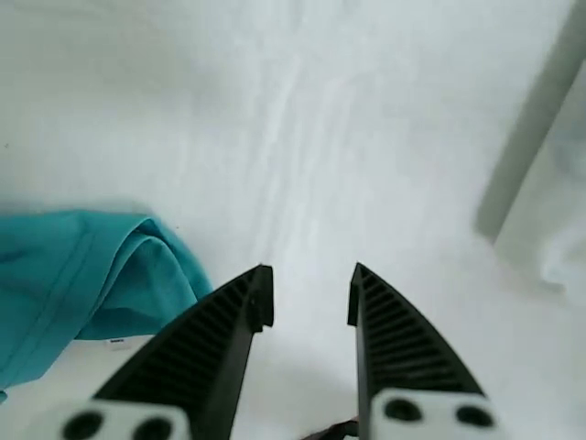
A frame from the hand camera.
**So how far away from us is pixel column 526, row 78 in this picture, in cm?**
16.9 centimetres.

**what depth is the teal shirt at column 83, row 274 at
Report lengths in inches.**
7.4 inches.

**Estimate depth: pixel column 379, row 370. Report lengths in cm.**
9.7 centimetres.

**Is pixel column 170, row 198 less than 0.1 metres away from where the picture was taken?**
No.

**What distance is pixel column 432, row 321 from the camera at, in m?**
0.223 metres.

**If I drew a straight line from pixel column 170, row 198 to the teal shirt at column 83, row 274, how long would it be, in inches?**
2.0 inches.

